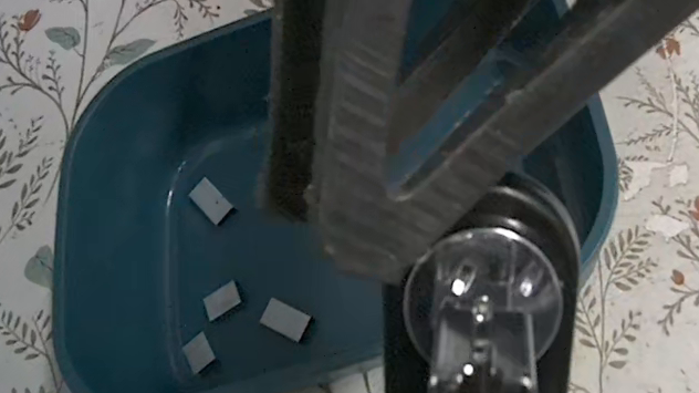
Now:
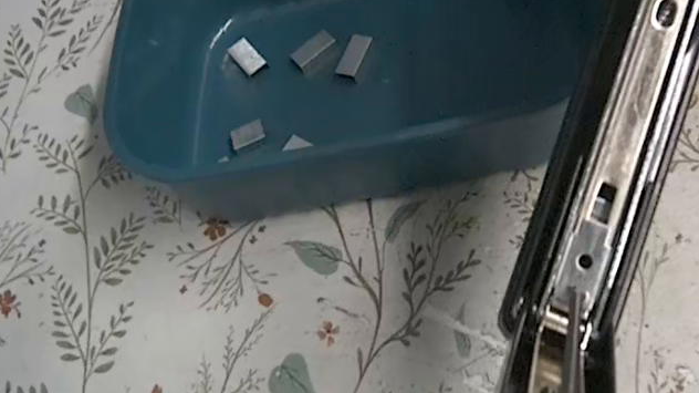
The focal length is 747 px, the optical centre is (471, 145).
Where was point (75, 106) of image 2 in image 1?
[37, 274]
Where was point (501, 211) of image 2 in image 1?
hidden
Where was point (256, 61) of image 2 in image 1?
[221, 206]
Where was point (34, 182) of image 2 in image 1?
[5, 372]
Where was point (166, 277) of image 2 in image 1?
out of view
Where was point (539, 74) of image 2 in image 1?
hidden
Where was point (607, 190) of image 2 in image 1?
moved
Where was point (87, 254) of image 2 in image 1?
out of view
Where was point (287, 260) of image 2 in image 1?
out of view
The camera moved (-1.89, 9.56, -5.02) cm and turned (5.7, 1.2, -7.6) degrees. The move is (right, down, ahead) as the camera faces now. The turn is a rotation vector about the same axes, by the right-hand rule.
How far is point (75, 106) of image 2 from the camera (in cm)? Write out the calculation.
Same point in image 1: (37, 274)
Lens distortion: small, but non-square pixels can throw off triangulation
Depth ≈ 44.7 cm
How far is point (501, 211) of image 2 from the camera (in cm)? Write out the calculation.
Same point in image 1: hidden, so can't triangulate
Depth ≈ 36.8 cm
